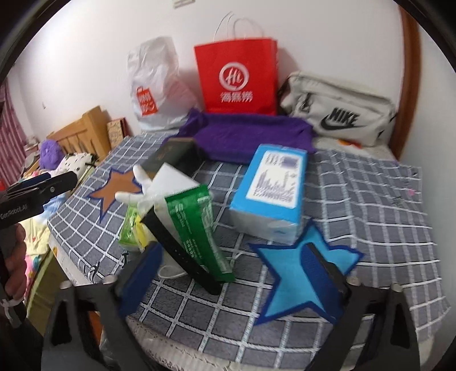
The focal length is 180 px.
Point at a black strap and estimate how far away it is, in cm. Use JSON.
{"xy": [197, 272], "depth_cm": 19.3}
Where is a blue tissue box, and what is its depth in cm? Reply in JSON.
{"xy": [266, 205], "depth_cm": 21.3}
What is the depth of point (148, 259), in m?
0.088
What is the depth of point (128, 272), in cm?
7.2
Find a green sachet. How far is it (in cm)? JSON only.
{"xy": [189, 207], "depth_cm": 19.9}
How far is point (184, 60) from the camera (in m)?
0.500
